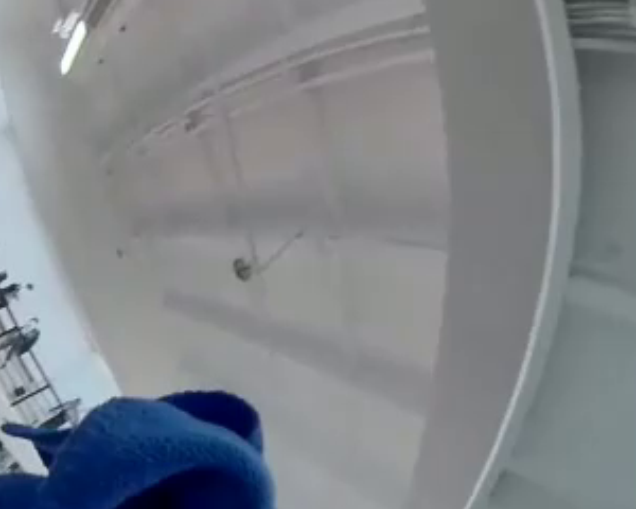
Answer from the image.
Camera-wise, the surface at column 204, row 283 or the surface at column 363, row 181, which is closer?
the surface at column 363, row 181

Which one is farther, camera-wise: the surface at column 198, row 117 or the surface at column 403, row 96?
the surface at column 198, row 117

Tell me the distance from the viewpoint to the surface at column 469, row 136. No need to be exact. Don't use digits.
sixty-four centimetres

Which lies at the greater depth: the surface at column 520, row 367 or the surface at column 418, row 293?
the surface at column 418, row 293

